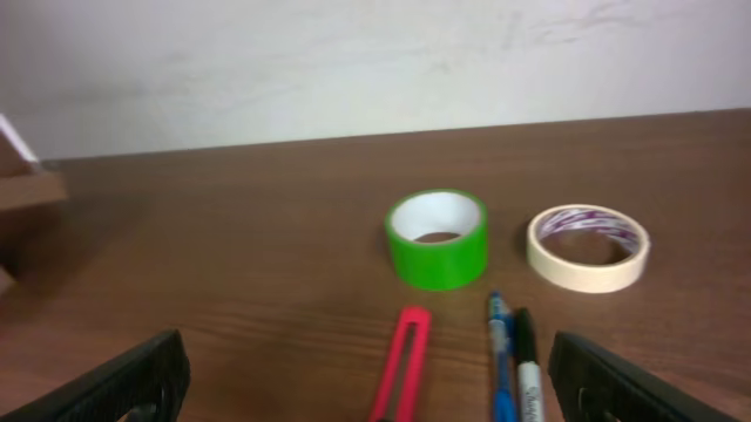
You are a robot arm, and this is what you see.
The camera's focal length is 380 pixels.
If a crop mistakenly cut the white tape roll seen at (590, 279) out of the photo, which half was removed, left or right? Answer in JSON.
=> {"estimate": "right"}
If tape were laid horizontally from the left edge of the picture, which would it reach only using more tape, the white tape roll seen at (590, 279) or the green-edged tape roll seen at (439, 265)? Answer in JSON.
=> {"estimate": "the white tape roll"}
